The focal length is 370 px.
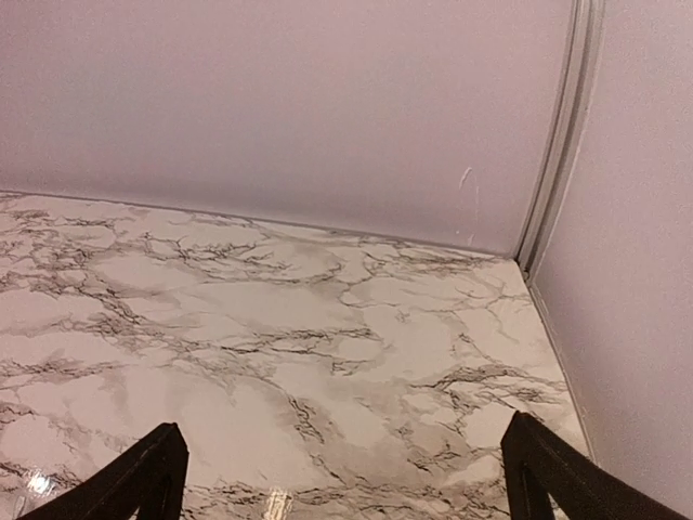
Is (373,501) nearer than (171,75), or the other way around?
(373,501)

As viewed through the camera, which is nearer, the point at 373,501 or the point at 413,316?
the point at 373,501

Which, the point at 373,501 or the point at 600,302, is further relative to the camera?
the point at 600,302

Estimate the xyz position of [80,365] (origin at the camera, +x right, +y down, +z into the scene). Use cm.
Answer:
(-20.5, 8.6, 24.1)

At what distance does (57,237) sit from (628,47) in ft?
2.323

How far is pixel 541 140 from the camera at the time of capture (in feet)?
1.333

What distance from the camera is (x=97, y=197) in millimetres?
538

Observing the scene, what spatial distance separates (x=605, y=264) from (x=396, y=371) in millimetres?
231

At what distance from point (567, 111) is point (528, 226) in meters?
0.162

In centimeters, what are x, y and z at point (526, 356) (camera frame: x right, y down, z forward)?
(16.8, 8.9, 29.7)

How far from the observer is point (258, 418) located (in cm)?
23.0

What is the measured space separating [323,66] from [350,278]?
252 millimetres

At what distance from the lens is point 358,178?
1.542ft

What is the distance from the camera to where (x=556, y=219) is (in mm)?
422

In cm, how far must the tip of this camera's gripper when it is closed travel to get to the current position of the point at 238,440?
15.1

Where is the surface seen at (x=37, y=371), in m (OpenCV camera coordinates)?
(-0.244, 0.092, 0.225)

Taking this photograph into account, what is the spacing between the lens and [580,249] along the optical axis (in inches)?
13.92

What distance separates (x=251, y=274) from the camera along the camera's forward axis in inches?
14.77

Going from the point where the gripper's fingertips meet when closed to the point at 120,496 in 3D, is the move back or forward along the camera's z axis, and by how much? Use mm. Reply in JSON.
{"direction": "back", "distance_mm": 35}

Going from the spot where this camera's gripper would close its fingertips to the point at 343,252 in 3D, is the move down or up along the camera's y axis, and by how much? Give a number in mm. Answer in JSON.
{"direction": "up", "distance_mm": 56}

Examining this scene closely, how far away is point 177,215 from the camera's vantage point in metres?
0.478

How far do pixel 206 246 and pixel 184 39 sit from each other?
0.912 ft

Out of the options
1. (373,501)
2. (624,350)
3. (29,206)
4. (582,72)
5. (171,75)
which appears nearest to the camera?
(373,501)

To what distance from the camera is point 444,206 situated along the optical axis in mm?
469

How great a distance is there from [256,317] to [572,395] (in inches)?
11.10

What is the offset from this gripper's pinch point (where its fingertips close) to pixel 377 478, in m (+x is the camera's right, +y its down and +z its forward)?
(0.022, 0.082, 0.105)

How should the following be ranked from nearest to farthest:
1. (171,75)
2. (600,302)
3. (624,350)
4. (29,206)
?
(624,350)
(600,302)
(171,75)
(29,206)
